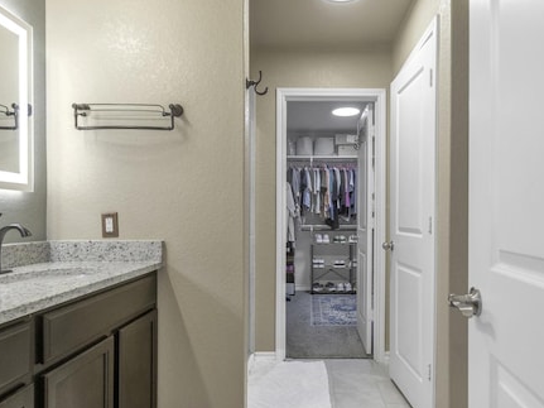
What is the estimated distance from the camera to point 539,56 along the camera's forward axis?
0.66 metres

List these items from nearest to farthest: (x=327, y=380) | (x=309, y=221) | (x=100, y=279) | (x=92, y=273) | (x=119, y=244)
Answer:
1. (x=100, y=279)
2. (x=92, y=273)
3. (x=119, y=244)
4. (x=327, y=380)
5. (x=309, y=221)

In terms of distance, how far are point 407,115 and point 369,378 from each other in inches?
72.4

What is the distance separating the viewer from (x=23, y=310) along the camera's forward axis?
1029 mm

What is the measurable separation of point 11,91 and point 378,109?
2279 millimetres

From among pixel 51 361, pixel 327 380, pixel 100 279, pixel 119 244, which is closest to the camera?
pixel 51 361

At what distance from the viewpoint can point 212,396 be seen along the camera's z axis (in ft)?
6.24

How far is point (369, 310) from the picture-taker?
301 centimetres

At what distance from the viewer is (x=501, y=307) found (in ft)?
2.51

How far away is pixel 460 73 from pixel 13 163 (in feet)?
6.77

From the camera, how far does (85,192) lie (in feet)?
6.59

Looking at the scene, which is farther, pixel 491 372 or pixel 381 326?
pixel 381 326

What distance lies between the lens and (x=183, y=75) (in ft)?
6.52

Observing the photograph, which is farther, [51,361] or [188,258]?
[188,258]

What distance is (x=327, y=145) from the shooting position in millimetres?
5514

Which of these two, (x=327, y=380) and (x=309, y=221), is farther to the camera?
(x=309, y=221)

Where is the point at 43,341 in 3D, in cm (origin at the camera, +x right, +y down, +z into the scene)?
(-65, 40, 113)

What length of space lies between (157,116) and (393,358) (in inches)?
84.3

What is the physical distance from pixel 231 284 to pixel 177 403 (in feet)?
2.15

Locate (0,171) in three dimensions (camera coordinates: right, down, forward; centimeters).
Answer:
(-116, -14, 175)

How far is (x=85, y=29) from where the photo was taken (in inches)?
80.5

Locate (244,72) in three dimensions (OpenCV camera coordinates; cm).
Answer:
(-13, -67, 199)

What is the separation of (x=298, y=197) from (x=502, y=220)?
15.1 feet
